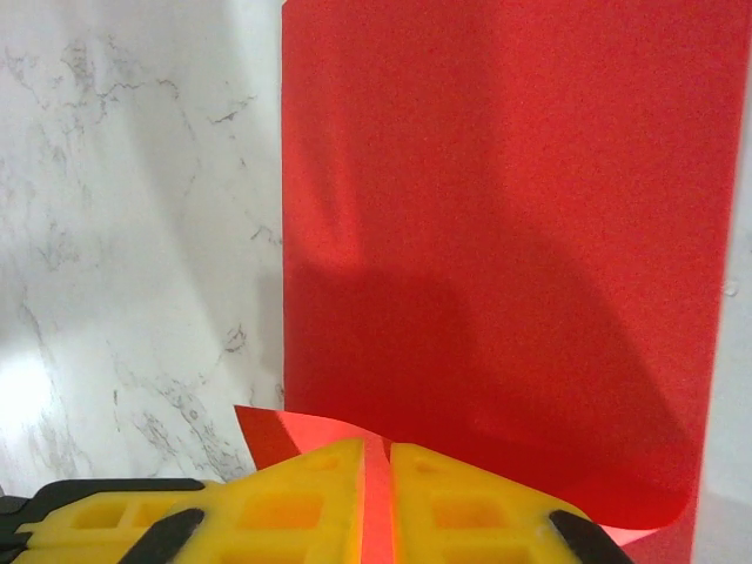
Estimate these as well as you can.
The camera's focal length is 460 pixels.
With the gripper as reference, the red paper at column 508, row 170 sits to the right.
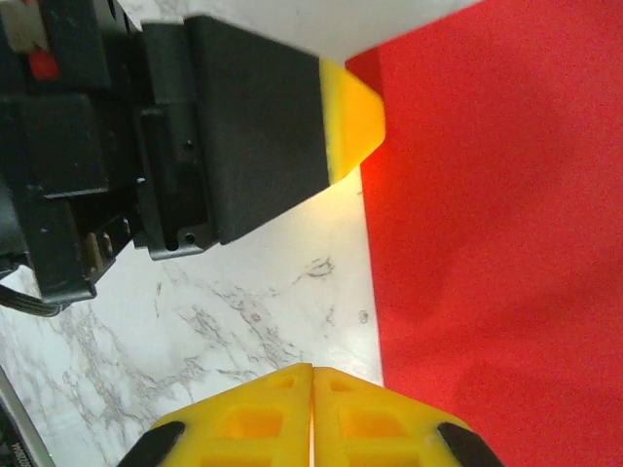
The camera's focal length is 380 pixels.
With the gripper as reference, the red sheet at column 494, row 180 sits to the right.
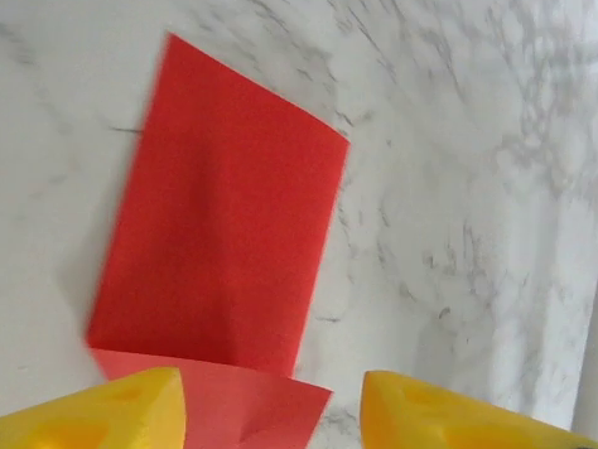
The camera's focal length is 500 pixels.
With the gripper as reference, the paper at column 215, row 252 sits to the left.
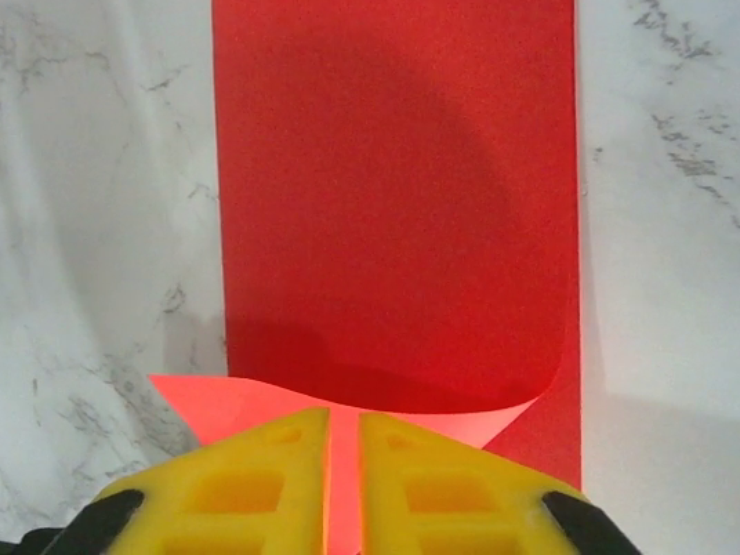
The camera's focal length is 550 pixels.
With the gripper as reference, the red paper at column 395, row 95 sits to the right.
